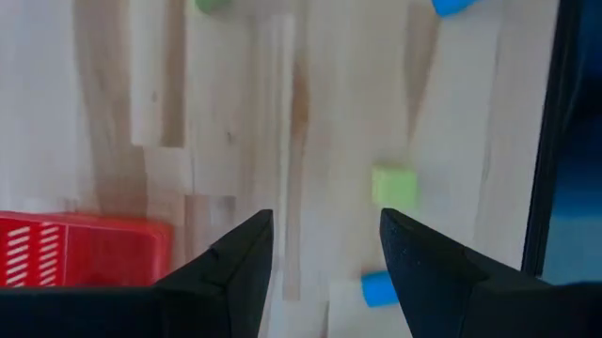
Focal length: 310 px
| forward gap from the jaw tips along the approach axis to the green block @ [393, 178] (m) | 0.16 |
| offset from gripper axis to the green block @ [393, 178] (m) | right 0.07, down 0.04 |
